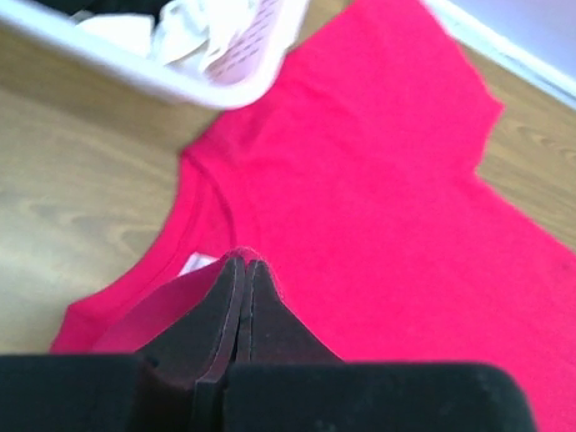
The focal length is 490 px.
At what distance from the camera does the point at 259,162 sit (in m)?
0.39

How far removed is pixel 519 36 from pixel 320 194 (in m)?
0.32

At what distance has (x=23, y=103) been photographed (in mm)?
330

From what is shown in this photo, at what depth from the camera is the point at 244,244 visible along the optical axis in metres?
0.38

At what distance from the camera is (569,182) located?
1.818 ft

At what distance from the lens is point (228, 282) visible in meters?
0.12

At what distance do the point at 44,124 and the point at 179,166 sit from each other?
3.89 inches

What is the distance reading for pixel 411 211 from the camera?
45.3 centimetres

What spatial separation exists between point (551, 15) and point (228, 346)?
22.06 inches

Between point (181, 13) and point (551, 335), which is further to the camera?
point (551, 335)

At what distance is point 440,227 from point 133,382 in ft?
1.49

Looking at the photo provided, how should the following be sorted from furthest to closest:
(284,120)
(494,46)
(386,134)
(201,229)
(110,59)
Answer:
1. (494,46)
2. (386,134)
3. (284,120)
4. (201,229)
5. (110,59)

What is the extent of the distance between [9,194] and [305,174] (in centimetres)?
22.3

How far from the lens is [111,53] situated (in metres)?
0.26

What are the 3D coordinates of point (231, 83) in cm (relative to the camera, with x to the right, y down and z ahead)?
(-3.5, -8.4, 30.6)

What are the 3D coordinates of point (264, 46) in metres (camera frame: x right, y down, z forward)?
(-0.015, -0.105, 0.301)

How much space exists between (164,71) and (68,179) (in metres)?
0.12

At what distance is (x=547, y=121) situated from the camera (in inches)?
21.93

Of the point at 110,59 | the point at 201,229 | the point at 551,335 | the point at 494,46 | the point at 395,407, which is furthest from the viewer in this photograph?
the point at 494,46

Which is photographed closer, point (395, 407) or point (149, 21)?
point (395, 407)

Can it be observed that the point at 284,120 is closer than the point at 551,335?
Yes

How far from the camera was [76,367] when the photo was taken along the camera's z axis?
3.3 cm

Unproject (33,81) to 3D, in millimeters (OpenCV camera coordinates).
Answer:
(-180, -95, 336)
